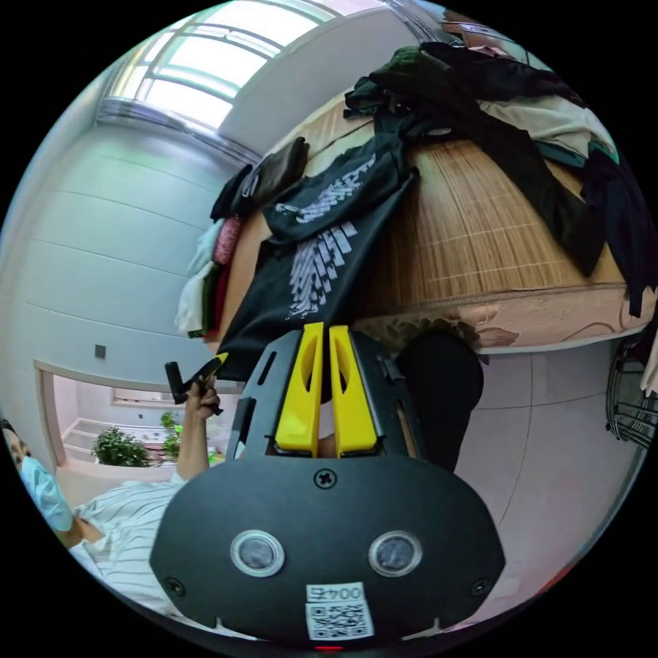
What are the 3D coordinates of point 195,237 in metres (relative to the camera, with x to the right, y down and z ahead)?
(-1.356, -0.974, 1.498)

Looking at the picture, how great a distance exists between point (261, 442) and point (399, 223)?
0.39 metres

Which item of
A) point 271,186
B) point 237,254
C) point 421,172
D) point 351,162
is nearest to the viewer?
point 421,172

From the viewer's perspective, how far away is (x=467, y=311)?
23.7 centimetres

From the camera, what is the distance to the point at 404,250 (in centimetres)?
30.6

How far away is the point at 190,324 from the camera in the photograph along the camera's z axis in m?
0.84

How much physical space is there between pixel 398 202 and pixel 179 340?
1.88 metres

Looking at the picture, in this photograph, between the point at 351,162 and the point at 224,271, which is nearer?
the point at 351,162

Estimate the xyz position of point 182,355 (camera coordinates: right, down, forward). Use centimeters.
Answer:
(-133.6, 18.5, 142.3)

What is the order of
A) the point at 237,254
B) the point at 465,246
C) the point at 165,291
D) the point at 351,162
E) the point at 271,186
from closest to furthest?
the point at 465,246
the point at 351,162
the point at 271,186
the point at 237,254
the point at 165,291

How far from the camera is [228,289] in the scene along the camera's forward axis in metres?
0.91

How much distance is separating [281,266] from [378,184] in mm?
354

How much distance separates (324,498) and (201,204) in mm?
2467

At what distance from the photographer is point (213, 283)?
0.88m

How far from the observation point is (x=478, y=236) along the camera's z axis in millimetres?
219

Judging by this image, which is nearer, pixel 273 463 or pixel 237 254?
pixel 273 463

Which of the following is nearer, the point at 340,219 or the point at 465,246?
the point at 465,246

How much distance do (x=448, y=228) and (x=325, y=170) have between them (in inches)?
20.11

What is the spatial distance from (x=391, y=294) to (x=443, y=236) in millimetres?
134

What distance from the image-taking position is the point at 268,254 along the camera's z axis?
0.60 metres

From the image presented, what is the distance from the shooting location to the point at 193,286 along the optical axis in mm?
849

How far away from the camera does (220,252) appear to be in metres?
0.91

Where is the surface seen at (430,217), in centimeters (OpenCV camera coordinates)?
(17.8, -20.9, 27.9)
